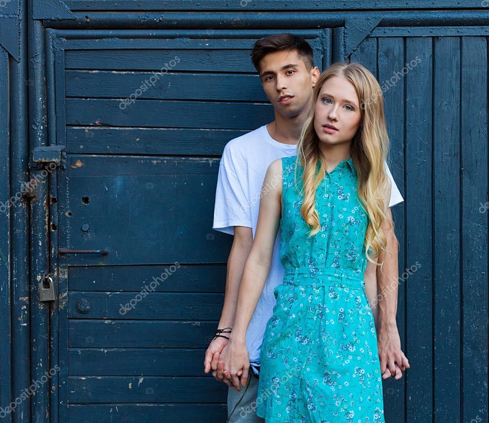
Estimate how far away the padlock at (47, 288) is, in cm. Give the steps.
Edges: (45, 274), (47, 301)
Real size ~ 14.0 cm
Size in the image = sqrt((47 - 45)**2 + (301 - 274)**2) = 27 px
Focal length ~ 540 px
Distance from the camera = focal length * real size / size in the image = 540 * 14.0 / 27 = 280.0 cm
